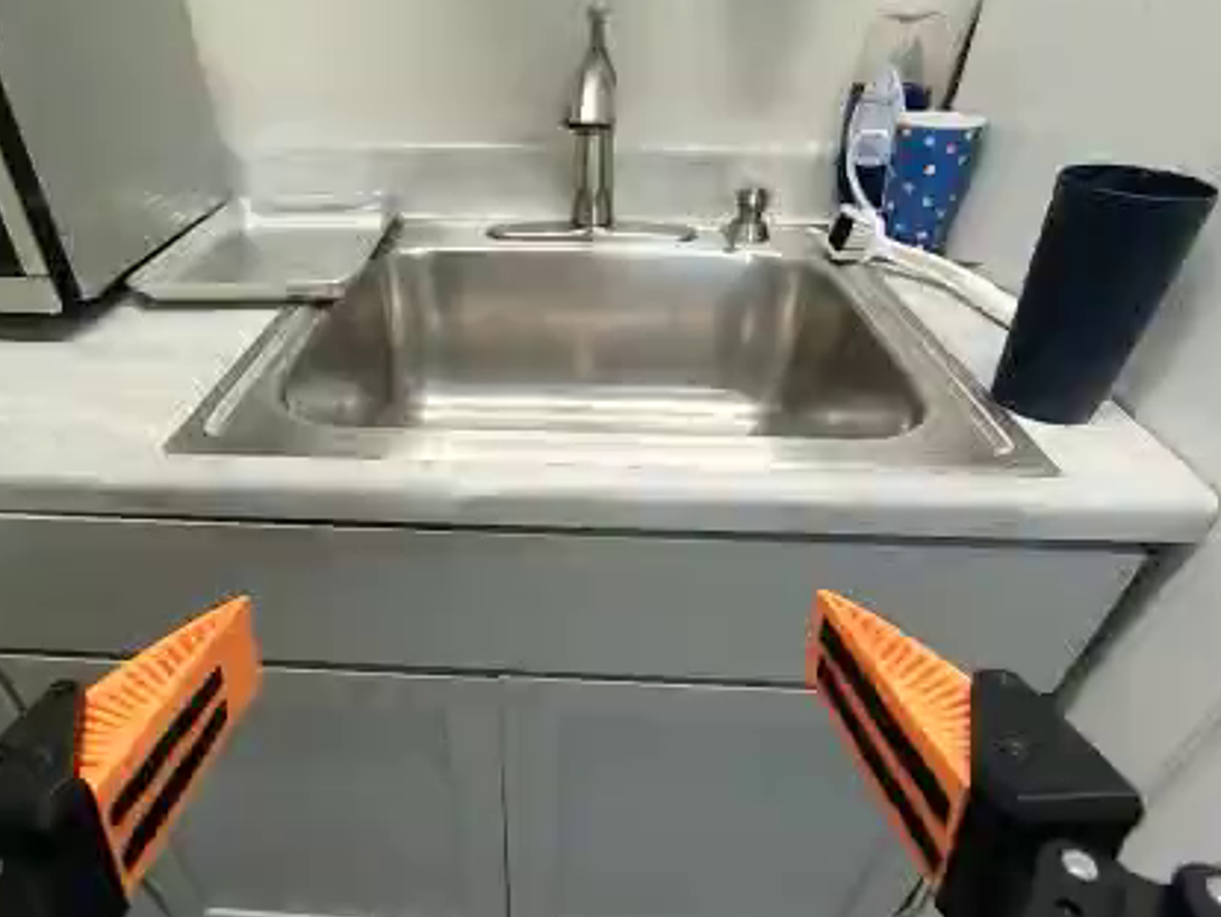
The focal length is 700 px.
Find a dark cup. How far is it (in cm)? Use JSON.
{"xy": [1125, 225], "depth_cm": 43.7}
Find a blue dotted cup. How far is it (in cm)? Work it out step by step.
Location: (933, 151)
Endpoints: (890, 166), (967, 186)
Size in the image = sqrt((967 - 890)**2 + (186 - 166)**2) = 80 px
Real size ~ 8.5 cm
Depth = focal length * real size / size in the image = 700 * 8.5 / 80 = 74.4 cm
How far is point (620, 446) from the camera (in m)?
0.513
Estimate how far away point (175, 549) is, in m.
0.529
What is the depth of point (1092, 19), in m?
0.590
